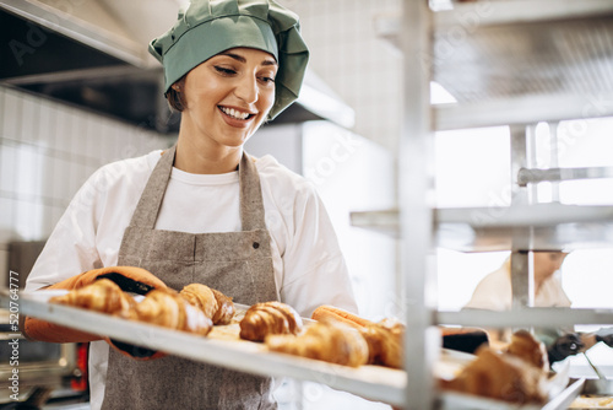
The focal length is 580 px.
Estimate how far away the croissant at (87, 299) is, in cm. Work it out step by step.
Edges: (51, 297), (136, 315)
True size ≈ 12.4 cm
Size in the image = √((136 − 51)² + (315 − 297)²) = 87 px
Depth = focal length × true size / size in the image = 580 × 12.4 / 87 = 82.7 cm
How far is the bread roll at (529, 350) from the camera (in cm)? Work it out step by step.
Edges: (505, 348), (549, 369)
True size ≈ 7.2 cm
Size in the image = √((549 − 505)² + (369 − 348)²) = 49 px
Depth = focal length × true size / size in the image = 580 × 7.2 / 49 = 85.2 cm
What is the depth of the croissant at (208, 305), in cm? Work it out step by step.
Edges: (187, 285), (230, 322)
True size ≈ 10.6 cm
Size in the image = √((230 − 187)² + (322 − 285)²) = 57 px
Depth = focal length × true size / size in the image = 580 × 10.6 / 57 = 107.9 cm
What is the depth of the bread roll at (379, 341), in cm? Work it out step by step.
Edges: (386, 319), (386, 367)
True size ≈ 6.9 cm
Size in the image = 367 − 319 = 48 px
Depth = focal length × true size / size in the image = 580 × 6.9 / 48 = 83.4 cm
